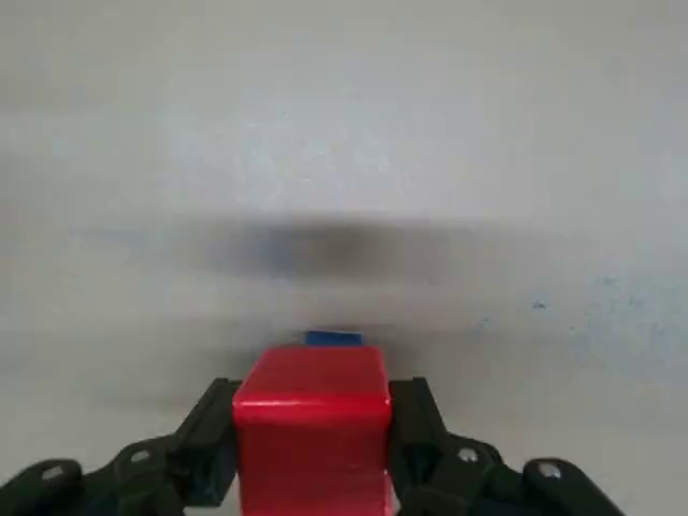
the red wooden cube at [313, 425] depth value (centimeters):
12.1
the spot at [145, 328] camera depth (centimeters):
23.2
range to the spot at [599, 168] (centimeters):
22.4
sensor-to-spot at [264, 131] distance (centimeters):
21.9
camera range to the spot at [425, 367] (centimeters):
23.7
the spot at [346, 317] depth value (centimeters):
23.3
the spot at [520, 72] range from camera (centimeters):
21.7
